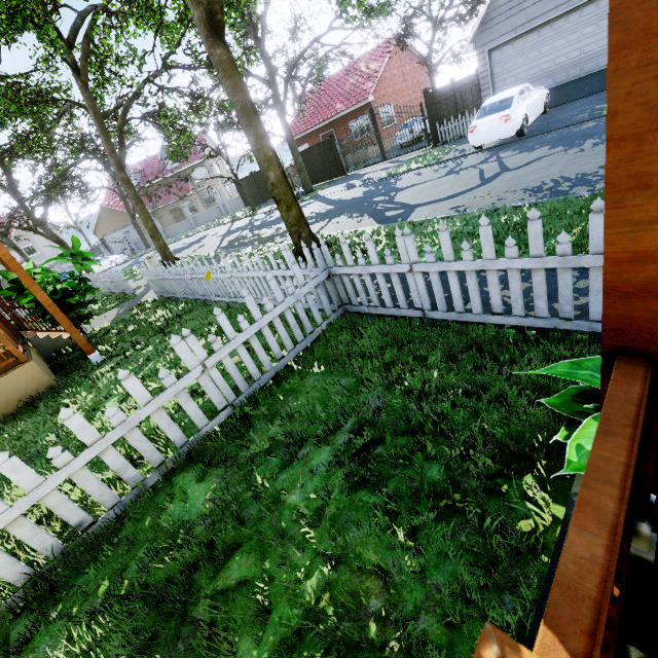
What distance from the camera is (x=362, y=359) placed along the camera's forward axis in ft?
12.1

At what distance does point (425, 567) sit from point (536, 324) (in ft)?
7.21

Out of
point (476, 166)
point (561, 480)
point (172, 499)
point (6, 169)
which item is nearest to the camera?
point (561, 480)

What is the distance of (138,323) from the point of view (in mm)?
8781

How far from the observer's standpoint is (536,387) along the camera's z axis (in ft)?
8.37

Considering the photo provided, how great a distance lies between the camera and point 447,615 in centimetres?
160

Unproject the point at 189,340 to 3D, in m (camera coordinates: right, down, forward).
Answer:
(-1.36, 0.12, 3.20)

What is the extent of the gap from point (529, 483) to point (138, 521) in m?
3.06

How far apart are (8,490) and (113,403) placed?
5.10 ft

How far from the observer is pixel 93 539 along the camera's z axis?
2.67 meters

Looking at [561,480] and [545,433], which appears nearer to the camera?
[561,480]

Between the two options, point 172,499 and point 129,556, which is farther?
point 172,499

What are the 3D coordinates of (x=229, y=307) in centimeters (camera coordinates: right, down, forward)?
(-199, -42, 660)

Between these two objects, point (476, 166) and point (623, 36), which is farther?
point (476, 166)

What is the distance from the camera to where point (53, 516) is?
3279 mm

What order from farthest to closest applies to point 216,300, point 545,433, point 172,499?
point 216,300 > point 172,499 > point 545,433

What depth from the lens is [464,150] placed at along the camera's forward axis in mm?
13680

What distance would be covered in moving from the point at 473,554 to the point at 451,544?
0.15 m

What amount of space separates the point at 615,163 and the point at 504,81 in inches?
803

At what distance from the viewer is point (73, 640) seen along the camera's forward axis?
6.78 ft

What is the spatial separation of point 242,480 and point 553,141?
39.3ft

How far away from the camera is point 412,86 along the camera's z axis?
27.0 meters

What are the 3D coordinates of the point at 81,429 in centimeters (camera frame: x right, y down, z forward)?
(-201, 82, 268)
